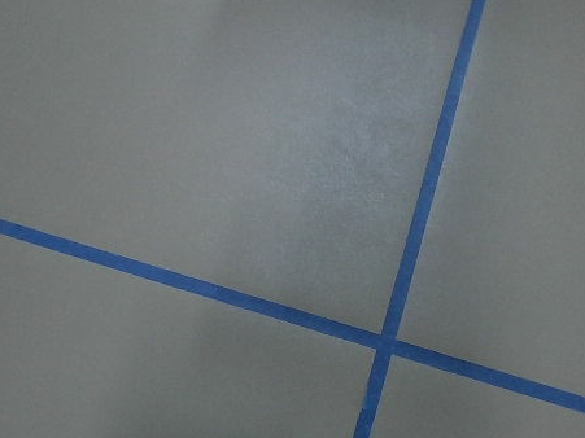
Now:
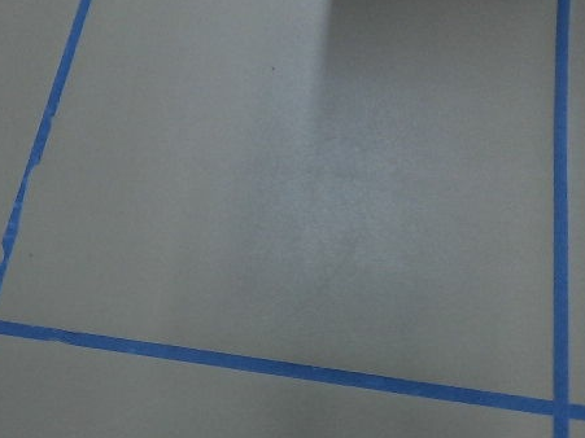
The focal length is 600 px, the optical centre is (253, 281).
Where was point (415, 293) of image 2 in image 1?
[270, 210]
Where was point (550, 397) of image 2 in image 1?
[378, 330]
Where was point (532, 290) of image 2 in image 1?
[387, 225]
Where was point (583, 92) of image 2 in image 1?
[490, 36]
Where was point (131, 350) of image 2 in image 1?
out of view
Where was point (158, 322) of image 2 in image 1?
[8, 199]
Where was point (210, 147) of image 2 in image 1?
[100, 34]
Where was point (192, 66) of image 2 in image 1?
out of view
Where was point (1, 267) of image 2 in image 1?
out of view
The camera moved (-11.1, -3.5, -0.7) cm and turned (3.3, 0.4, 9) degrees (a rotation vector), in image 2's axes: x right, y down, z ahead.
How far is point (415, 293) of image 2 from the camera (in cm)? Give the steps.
In image 1: (270, 210)
Lens distortion: small
With the camera's turn undone = (270, 210) rotated by (-3.3, -0.4, -9) degrees = (257, 243)
Parallax in x = 257 - 415 = -158 px
Pixels from centre = 257 - 253 = 4 px
Depth = (focal length * move right - pixels from centre * move ahead) / parallax = (600 * (-11.1) - 4 * (-0.7)) / (-158) = (-6660 - (-2.8)) / (-158) = -6657.2 / (-158) = 42.1 cm
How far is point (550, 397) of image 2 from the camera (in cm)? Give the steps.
In image 1: (378, 330)
Lens distortion: small
With the camera's turn undone = (378, 330) rotated by (-3.3, -0.4, -9) degrees = (383, 345)
Parallax in x = 383 - 550 = -167 px
Pixels from centre = 383 - 253 = 130 px
Depth = (focal length * move right - pixels from centre * move ahead) / parallax = (600 * (-11.1) - 130 * (-0.7)) / (-167) = (-6660 - (-91)) / (-167) = -6569 / (-167) = 39.3 cm
